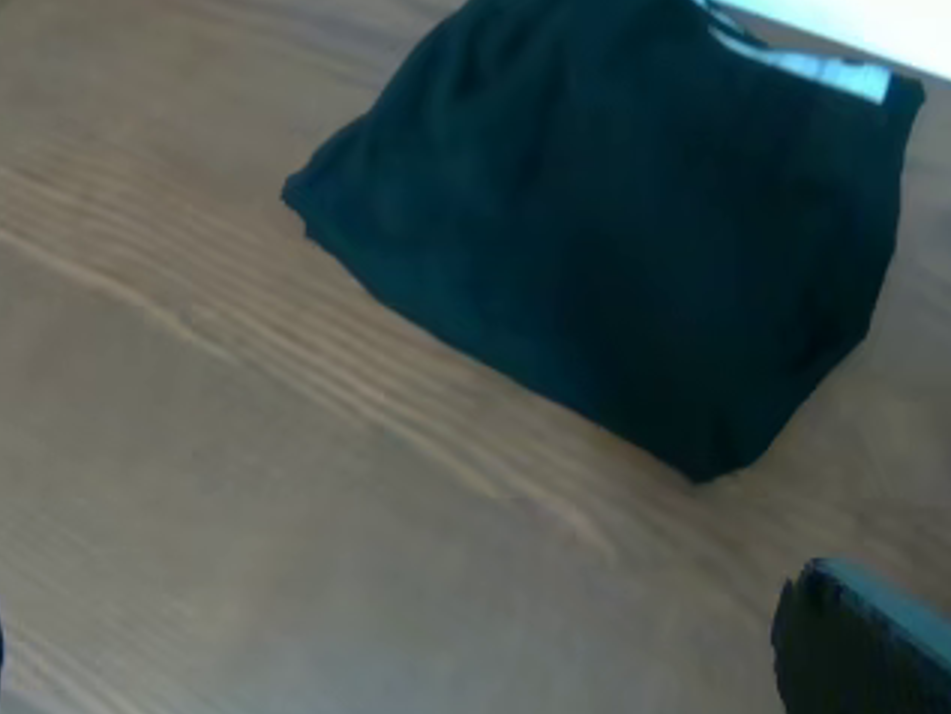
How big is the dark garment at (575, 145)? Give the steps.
Physical size ≈ 28.3 cm
Edges: (417, 45), (865, 330)
Apparent size = √((865 − 417)² + (330 − 45)²) = 531 px
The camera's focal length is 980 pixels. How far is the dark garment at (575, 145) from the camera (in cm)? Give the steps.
Distance from the camera = focal length × physical size ÷ apparent size = 980 × 28.3 ÷ 531 = 52.2 cm
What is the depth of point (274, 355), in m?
0.53
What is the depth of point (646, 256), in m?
0.50
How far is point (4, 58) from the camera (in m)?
0.65
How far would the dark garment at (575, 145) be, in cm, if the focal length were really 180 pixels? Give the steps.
Distance from the camera = focal length × physical size ÷ apparent size = 180 × 28.3 ÷ 531 = 9.6 cm
